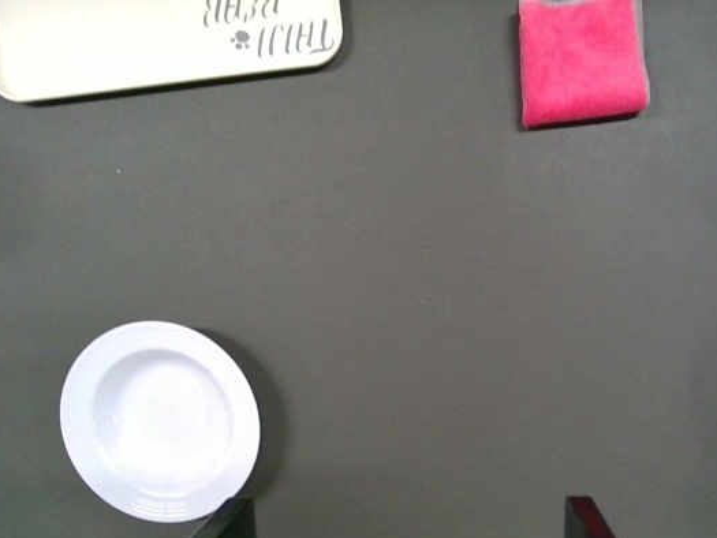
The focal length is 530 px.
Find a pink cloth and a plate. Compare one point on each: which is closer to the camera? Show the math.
Pink cloth: pixel (582, 53), depth ≈ 49.9 cm
Plate: pixel (160, 413), depth ≈ 58.5 cm
Comparison: 49.9 < 58.5
Answer: pink cloth
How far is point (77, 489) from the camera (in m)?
0.62
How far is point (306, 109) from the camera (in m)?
0.54
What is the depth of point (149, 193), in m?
0.56
